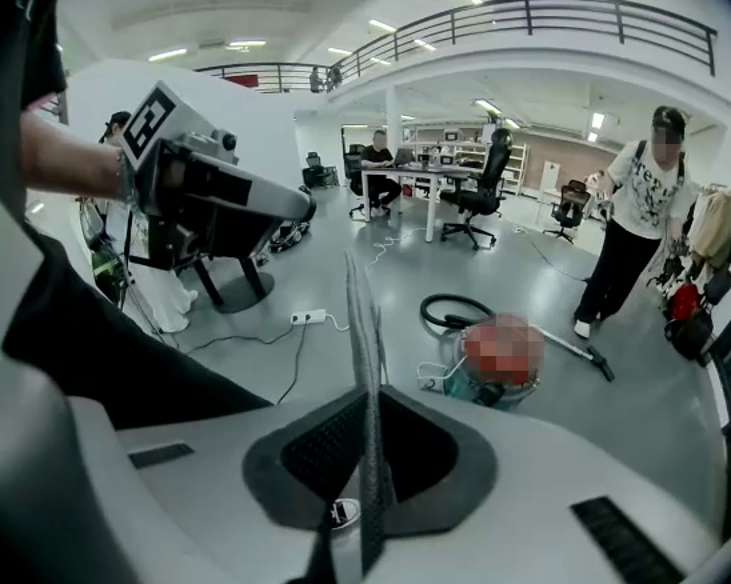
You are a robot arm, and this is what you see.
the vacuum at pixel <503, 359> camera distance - 0.51 m
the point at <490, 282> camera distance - 1.55 m
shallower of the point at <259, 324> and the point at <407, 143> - The point at <259, 324>
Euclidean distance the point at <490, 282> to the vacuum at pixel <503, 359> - 1.26 m
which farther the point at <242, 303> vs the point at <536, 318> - The point at <242, 303>
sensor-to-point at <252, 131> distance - 2.75 m
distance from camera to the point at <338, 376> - 1.01 m
